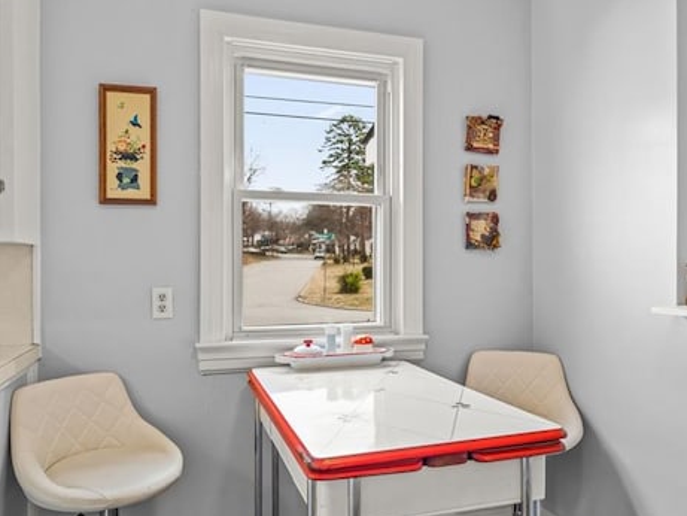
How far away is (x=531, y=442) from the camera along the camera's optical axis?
4.40 feet

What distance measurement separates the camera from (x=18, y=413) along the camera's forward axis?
1.82 metres

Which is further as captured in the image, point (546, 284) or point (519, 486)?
point (546, 284)

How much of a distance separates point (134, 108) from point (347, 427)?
1.50 meters

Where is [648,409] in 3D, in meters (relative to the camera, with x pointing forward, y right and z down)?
(1.97, 1.11, 0.55)

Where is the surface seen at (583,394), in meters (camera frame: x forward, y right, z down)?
(2.29, 1.01, 0.57)

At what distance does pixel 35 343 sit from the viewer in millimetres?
2045

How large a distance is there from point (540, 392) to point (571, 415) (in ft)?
0.59

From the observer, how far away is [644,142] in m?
2.00

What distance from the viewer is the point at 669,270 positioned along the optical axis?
6.14 feet

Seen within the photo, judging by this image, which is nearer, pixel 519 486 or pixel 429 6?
pixel 519 486

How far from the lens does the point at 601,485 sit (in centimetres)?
218

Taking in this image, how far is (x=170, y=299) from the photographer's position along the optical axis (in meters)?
2.19

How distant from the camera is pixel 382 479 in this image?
1.27 m

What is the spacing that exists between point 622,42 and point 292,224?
149 centimetres

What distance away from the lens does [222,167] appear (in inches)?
89.0

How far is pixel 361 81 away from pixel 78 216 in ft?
4.34

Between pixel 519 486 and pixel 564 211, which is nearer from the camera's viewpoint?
pixel 519 486

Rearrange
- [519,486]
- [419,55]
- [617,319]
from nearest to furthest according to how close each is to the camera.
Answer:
1. [519,486]
2. [617,319]
3. [419,55]

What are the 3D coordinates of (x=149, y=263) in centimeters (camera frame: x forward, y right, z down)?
(218, -75, 2)

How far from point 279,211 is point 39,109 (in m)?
0.97

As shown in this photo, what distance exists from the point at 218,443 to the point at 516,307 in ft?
4.88

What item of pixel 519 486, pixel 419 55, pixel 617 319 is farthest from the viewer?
pixel 419 55
